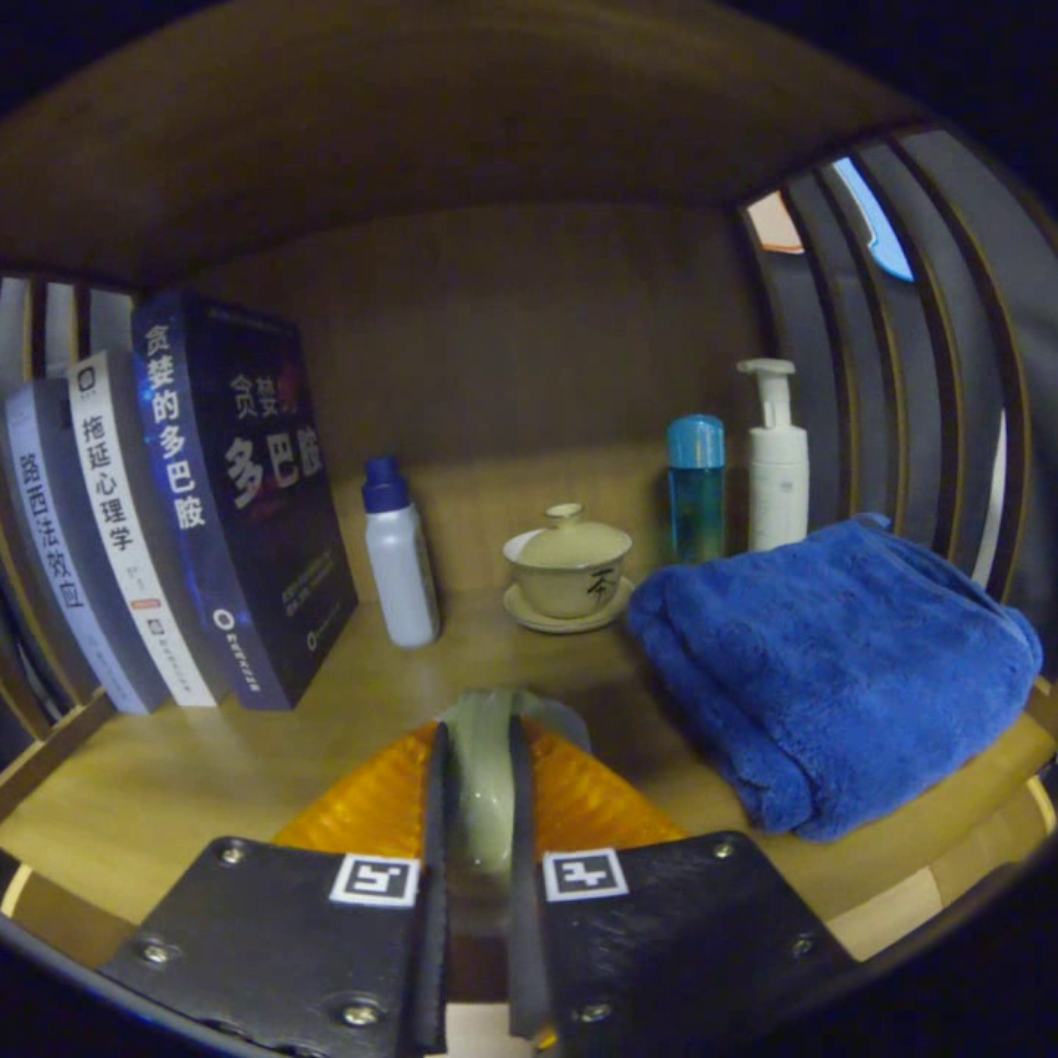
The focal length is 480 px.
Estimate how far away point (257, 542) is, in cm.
24.3
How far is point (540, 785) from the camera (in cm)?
9.8
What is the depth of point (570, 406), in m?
0.350
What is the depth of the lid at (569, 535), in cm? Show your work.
Physical size ≈ 5.9 cm
Edges: (534, 535), (628, 535)
Size in the image = 628 − 534 = 94 px
Depth = focal length × physical size ÷ size in the image = 480 × 5.9 ÷ 94 = 30.1 cm
